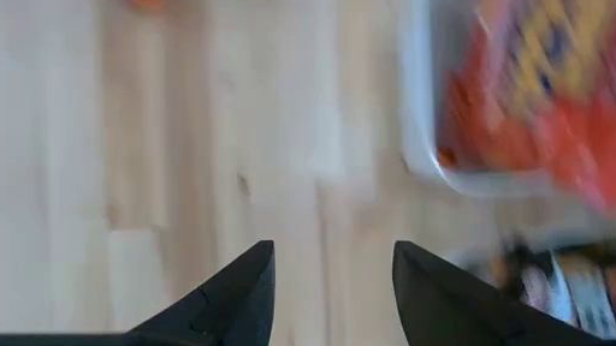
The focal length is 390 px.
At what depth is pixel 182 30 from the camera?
0.949 ft

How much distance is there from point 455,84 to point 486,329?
0.238 metres

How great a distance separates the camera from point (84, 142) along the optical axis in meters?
0.282

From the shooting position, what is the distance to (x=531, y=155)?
216mm

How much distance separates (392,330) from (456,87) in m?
0.179

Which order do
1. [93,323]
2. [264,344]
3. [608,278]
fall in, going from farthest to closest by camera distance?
1. [93,323]
2. [608,278]
3. [264,344]

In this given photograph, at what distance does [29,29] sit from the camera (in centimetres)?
28.5

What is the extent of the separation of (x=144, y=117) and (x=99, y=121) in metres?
0.034

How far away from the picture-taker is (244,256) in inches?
3.62

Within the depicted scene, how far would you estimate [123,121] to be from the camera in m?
0.284

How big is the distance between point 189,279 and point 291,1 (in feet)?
0.718

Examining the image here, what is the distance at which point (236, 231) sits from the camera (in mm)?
282

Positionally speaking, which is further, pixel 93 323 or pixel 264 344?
pixel 93 323

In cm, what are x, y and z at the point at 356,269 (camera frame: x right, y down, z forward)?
(3.6, 7.1, 28.3)

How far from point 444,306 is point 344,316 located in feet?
0.726

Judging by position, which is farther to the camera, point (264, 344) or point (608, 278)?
point (608, 278)

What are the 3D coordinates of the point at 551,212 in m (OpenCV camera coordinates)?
(0.181, 0.029, 0.289)

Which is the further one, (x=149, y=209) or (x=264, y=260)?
(x=149, y=209)

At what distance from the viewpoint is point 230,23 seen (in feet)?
0.955

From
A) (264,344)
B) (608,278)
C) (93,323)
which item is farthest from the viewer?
(93,323)

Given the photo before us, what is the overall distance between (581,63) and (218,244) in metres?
0.244

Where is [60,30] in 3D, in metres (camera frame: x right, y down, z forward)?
(-0.183, -0.105, 0.286)

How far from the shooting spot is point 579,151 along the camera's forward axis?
19.9 centimetres
